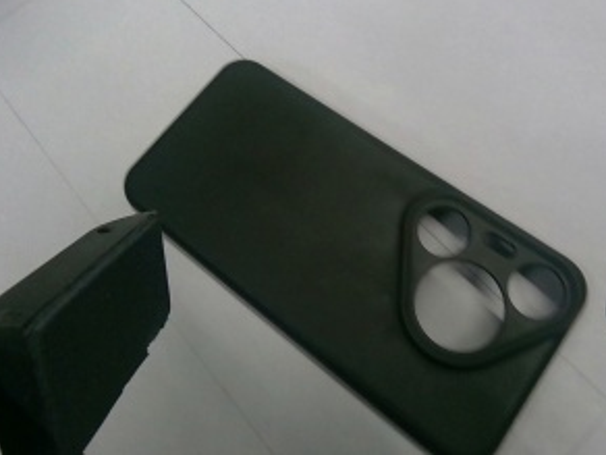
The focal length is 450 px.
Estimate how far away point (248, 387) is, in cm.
15.8
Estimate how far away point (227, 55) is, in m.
0.204
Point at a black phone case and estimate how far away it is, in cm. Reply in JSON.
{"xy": [291, 200], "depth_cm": 16.8}
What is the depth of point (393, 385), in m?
0.144
